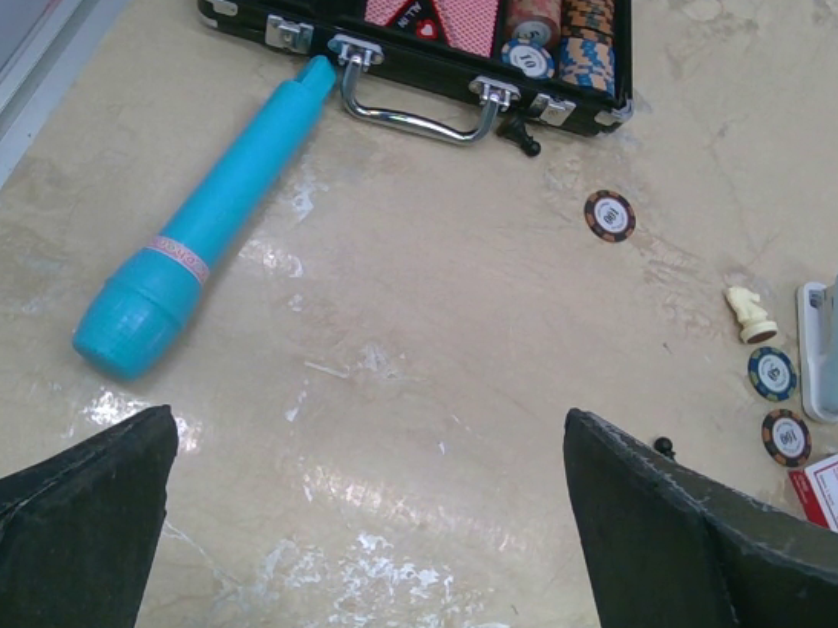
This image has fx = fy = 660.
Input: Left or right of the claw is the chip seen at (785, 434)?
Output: Right.
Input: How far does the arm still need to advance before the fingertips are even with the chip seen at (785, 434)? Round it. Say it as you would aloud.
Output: Sixteen centimetres.
